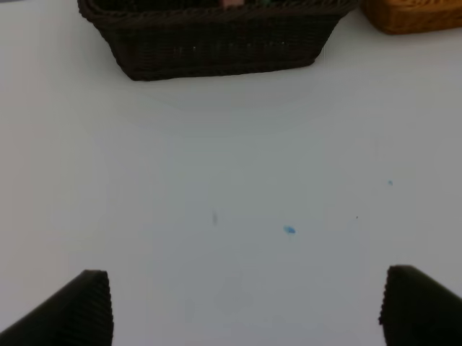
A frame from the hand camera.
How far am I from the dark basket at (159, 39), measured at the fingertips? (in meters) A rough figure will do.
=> 0.38
